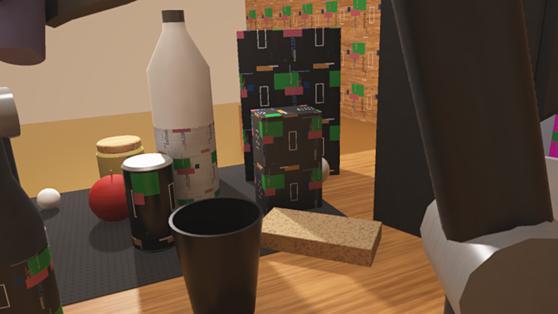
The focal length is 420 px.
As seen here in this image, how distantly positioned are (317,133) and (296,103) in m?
0.151

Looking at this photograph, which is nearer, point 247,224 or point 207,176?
point 247,224

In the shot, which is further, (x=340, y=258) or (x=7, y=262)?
(x=340, y=258)

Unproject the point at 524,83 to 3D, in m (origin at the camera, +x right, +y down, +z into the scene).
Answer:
(0.135, -0.041, 0.229)

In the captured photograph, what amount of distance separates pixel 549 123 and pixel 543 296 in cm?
68.7

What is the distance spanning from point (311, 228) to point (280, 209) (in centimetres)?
7.5

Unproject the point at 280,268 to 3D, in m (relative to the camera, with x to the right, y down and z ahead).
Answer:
(0.002, 0.138, 0.515)

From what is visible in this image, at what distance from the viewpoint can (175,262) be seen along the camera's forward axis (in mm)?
535

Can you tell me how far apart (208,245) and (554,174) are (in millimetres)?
381

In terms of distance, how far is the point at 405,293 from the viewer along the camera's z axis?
0.460 metres

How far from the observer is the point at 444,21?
0.220 m

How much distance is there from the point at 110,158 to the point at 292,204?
0.331 meters

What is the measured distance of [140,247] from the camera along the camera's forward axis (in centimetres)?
55.7

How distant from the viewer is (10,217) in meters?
0.323

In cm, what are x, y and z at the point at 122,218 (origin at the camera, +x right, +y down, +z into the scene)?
(-24.3, 9.6, 64.5)

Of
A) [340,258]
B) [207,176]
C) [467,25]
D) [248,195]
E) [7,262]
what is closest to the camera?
[467,25]

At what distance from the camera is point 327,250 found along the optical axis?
1.721ft

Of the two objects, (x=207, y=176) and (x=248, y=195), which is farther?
(x=248, y=195)

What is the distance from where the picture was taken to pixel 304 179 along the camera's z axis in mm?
659

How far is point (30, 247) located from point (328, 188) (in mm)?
520

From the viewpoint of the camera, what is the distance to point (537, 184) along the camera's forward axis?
0.802ft

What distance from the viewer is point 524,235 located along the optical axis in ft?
0.778

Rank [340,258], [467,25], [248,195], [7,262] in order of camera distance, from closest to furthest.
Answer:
1. [467,25]
2. [7,262]
3. [340,258]
4. [248,195]
